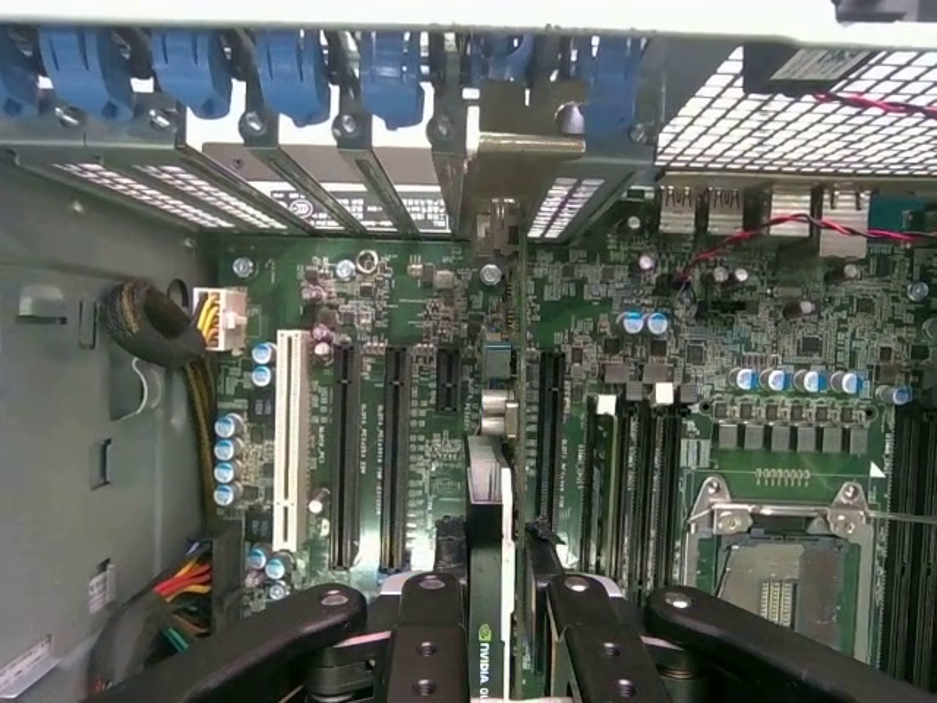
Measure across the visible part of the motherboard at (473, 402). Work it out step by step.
Physical size ≈ 28.1 cm
Endpoints: (219, 382), (918, 439)
Size in pixels = √((918 - 219)² + (439 - 382)²) = 701 px
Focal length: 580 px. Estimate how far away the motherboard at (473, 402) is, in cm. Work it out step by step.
Distance = focal length × physical size / size in pixels = 580 × 28.1 / 701 = 23.2 cm
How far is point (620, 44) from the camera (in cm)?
10.3
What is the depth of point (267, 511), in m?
0.234
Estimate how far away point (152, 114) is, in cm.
12.1
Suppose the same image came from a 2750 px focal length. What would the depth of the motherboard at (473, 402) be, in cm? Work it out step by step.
Distance = focal length × physical size / size in pixels = 2750 × 28.1 / 701 = 110.2 cm
